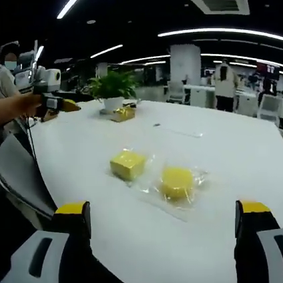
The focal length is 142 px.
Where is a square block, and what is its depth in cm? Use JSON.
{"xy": [127, 164], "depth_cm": 36.5}
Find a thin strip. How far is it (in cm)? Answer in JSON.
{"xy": [177, 130], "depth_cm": 68.5}
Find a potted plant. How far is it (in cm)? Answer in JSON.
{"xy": [112, 87], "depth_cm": 88.3}
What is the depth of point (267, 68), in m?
2.158
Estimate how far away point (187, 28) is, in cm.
295.9
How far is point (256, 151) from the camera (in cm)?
48.7
